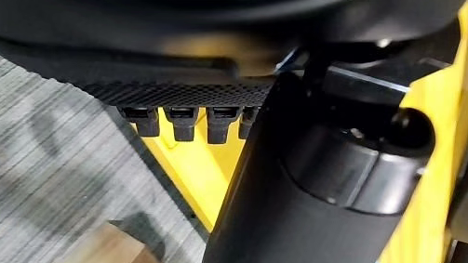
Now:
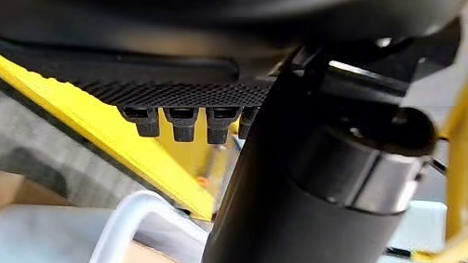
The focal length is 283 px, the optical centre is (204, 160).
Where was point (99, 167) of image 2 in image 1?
[194, 243]
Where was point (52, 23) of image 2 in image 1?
on the gripper
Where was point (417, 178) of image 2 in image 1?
on the gripper
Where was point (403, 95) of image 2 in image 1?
on the gripper
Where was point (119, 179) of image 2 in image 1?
hidden
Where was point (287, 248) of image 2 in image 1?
on the gripper
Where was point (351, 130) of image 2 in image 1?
on the gripper
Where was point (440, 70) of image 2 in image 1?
on the gripper
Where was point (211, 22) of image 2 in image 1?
on the gripper
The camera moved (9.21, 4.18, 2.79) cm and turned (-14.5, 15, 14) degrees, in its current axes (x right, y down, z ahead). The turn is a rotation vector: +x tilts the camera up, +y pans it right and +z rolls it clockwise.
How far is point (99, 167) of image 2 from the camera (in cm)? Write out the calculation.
Match in image 1: (194, 243)
Lens distortion: small
Without the rotation = (194, 243) rotated by (14.5, -15, -14) degrees = (132, 180)
Disparity in x = 132 − 99 = 33 px
Pixels from centre = 132 − 204 = -72 px
Depth = (focal length × move right − pixels from centre × move ahead) ÷ disparity = (283 × 9.21 − (-72) × 2.79) ÷ 33 = (2606.43 − (-200.88)) ÷ 33 = 2807.31 ÷ 33 = 85.1 cm
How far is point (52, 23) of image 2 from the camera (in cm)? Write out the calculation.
Match in image 1: it moves with the camera, so can't triangulate
Estimated depth ≈ 5.1 cm
